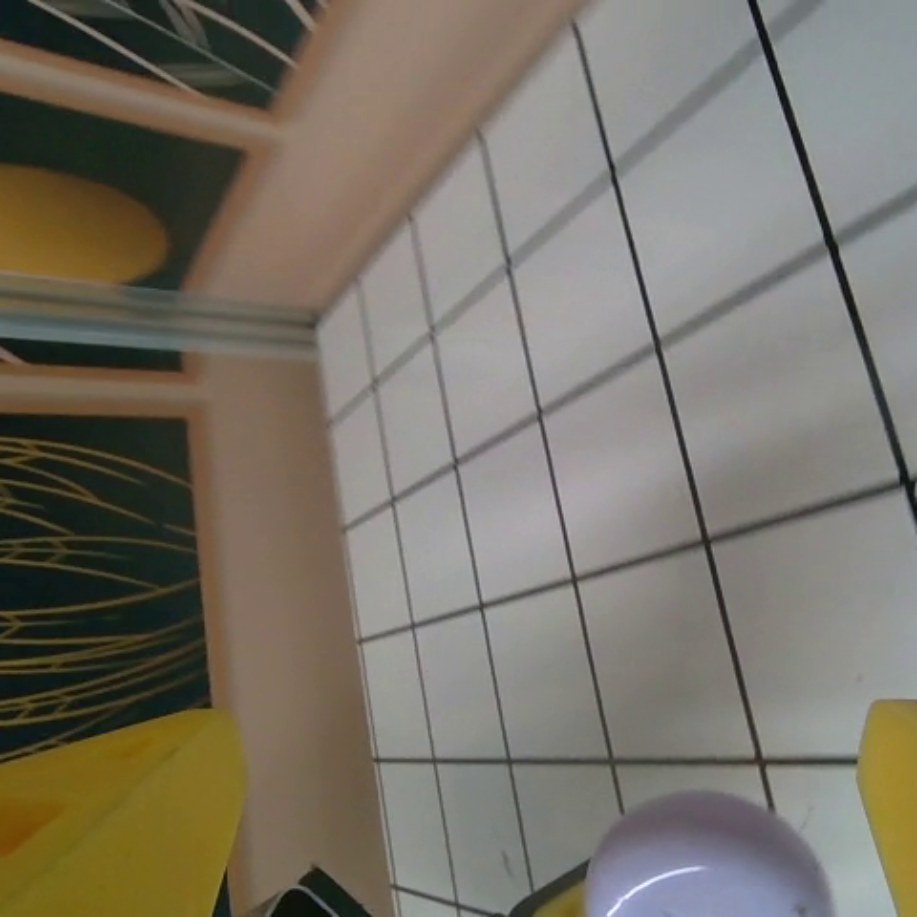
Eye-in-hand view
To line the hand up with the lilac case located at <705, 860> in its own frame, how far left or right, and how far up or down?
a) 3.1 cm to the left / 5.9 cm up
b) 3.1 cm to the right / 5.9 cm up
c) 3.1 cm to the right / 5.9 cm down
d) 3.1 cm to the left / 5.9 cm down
c
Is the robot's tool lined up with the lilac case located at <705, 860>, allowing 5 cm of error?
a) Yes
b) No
b
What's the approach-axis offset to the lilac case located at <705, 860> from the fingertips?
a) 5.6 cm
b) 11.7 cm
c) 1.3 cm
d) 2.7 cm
d
